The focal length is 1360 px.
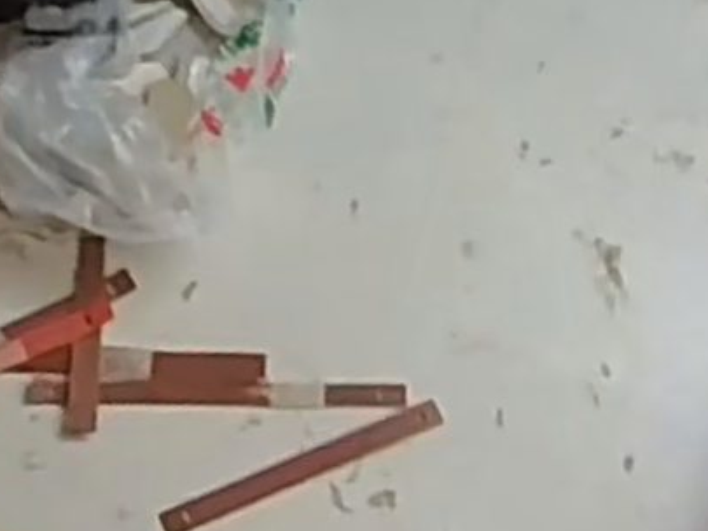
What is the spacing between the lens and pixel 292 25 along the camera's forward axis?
22.86 inches

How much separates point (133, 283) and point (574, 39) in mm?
224

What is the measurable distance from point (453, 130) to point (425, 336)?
97 millimetres

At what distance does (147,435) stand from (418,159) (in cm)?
16.1

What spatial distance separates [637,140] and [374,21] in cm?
12.4

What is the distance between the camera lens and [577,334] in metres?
0.530

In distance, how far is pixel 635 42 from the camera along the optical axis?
600 mm

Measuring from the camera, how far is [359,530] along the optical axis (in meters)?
0.491

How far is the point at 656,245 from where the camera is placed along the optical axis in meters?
0.550

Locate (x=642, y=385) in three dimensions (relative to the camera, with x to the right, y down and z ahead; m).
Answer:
(0.111, 0.046, 0.521)

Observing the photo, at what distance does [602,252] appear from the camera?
0.548 m

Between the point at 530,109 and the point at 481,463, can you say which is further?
the point at 530,109

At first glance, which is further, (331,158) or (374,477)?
(331,158)

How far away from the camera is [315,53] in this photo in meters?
0.578

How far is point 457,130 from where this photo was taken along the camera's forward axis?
0.572 meters

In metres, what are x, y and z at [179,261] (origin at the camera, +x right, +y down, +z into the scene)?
(-0.069, -0.002, 0.535)

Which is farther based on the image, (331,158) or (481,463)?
(331,158)

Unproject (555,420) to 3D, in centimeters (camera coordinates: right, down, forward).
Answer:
(7.6, 5.8, 51.3)

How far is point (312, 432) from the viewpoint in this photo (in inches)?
19.97

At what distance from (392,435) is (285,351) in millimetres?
52

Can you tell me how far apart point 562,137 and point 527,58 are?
0.044 metres
